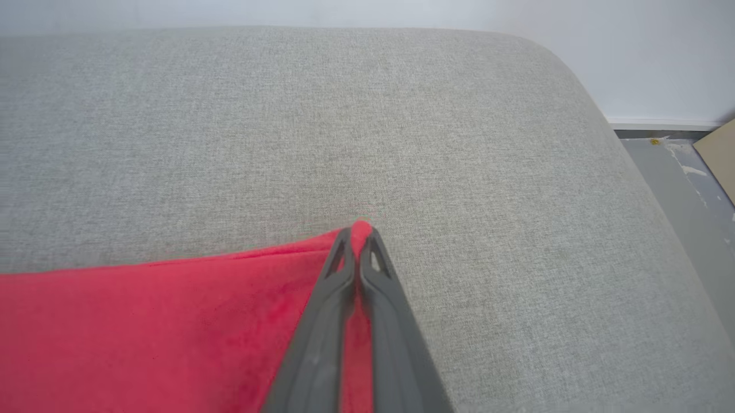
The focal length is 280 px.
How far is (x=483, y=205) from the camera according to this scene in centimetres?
17.8

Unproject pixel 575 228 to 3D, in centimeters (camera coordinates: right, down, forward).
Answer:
(13.7, 0.1, 18.3)

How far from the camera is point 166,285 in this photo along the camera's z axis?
13.3 cm

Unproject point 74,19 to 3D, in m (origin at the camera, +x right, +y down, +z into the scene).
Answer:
(-0.358, -0.254, 0.313)

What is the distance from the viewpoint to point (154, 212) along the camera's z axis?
147 mm

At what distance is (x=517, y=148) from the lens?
0.679ft

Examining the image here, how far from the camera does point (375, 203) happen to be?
0.166 m

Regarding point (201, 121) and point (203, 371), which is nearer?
point (203, 371)

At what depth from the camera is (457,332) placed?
14.3 centimetres

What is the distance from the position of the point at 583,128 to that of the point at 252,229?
279 mm

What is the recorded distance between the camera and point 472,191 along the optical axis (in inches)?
7.15

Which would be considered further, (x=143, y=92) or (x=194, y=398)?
(x=143, y=92)

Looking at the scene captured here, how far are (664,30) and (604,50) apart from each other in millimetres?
95

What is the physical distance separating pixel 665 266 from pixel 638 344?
70 mm

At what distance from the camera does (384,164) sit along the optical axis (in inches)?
7.06

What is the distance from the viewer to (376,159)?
0.180m

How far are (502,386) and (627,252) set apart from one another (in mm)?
134

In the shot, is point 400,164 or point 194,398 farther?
point 400,164

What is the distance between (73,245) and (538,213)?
0.871 feet

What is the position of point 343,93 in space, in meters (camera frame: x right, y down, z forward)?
(-0.019, -0.098, 0.204)

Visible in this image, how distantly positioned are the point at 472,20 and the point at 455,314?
433 mm

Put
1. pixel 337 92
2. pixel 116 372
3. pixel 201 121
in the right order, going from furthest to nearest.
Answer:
1. pixel 337 92
2. pixel 201 121
3. pixel 116 372

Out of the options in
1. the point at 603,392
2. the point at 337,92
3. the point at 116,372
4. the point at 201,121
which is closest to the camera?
the point at 116,372
